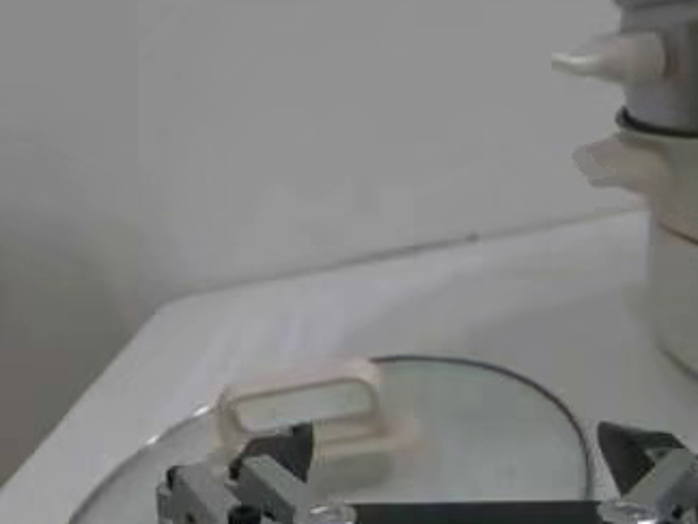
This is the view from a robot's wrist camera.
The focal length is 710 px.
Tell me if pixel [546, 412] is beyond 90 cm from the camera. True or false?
false
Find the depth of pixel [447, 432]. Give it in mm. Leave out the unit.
411
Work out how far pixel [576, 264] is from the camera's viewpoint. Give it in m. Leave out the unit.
0.637
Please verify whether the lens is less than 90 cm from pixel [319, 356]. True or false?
true
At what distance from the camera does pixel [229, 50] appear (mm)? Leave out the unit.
728
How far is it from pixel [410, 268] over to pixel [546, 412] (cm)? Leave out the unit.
33.9
